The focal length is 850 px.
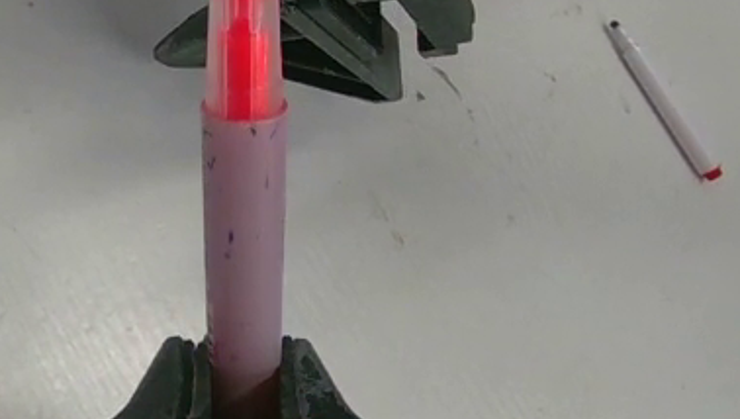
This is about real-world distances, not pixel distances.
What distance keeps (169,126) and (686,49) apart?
0.892 feet

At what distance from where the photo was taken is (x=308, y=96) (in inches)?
12.42

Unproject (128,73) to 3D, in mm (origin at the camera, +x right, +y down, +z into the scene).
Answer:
(-82, -46, 280)

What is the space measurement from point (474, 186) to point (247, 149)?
0.245m

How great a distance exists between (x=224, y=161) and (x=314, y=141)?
20.4 centimetres

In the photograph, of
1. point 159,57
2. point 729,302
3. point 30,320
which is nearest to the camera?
point 30,320

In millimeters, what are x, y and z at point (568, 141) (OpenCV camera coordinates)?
(83, -28, 379)

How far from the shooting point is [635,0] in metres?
0.426

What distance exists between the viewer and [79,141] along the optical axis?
26.5 centimetres

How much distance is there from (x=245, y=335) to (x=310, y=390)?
14mm

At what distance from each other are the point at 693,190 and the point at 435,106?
0.469 feet

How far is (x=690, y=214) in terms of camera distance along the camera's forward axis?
40.8cm

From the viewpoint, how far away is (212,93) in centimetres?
10.6

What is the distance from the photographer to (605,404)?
0.352 metres

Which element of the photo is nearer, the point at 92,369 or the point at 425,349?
the point at 92,369

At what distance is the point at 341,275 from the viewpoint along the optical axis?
303 millimetres

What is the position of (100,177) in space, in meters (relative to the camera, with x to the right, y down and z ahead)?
(-0.087, -0.010, 0.266)

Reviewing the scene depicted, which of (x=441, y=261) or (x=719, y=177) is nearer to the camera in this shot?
(x=441, y=261)

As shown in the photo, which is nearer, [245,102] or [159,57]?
[245,102]

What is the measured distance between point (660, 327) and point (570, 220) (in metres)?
0.062

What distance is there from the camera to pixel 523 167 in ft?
1.186

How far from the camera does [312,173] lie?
308 mm

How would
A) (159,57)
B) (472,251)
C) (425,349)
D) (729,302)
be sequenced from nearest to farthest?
(159,57) < (425,349) < (472,251) < (729,302)
